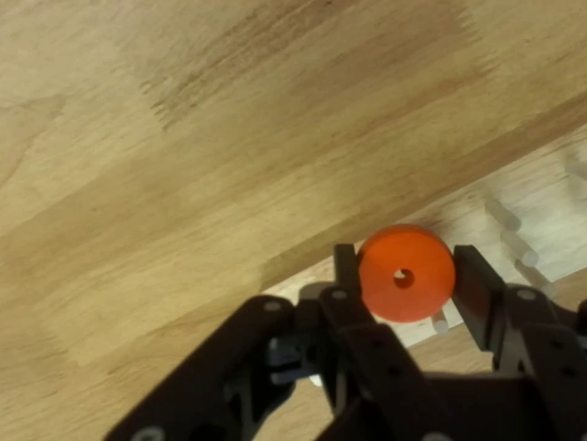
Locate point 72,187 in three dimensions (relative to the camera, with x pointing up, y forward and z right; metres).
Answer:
(0.015, 0.217, -0.103)

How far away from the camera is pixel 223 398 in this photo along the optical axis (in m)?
0.089

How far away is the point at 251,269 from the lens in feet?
0.699

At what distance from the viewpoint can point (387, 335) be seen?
9.8 centimetres

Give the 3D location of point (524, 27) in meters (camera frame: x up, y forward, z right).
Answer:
(0.074, 0.169, 0.089)

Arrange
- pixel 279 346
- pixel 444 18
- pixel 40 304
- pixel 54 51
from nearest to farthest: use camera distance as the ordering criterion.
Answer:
pixel 279 346
pixel 444 18
pixel 54 51
pixel 40 304

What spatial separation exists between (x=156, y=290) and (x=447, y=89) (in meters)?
0.163

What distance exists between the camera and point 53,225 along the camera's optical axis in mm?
224

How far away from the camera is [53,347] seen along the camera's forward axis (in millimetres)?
243

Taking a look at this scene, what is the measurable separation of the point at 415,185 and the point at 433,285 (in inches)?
1.97

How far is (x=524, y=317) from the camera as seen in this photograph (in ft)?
0.360

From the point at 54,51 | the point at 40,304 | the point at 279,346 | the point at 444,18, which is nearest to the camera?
the point at 279,346

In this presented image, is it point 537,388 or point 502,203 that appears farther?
point 502,203

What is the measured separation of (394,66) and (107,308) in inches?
7.04

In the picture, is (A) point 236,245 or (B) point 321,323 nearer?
(B) point 321,323

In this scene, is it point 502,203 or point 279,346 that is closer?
point 279,346

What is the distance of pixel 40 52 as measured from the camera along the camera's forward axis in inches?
8.01

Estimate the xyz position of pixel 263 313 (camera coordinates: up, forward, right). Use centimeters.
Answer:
(-2.4, 11.5, -0.8)

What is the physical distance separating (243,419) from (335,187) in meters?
0.118

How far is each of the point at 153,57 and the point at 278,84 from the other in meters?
0.055

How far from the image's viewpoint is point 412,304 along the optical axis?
160 millimetres

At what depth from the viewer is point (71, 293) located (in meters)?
0.232

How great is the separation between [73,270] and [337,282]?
154 millimetres
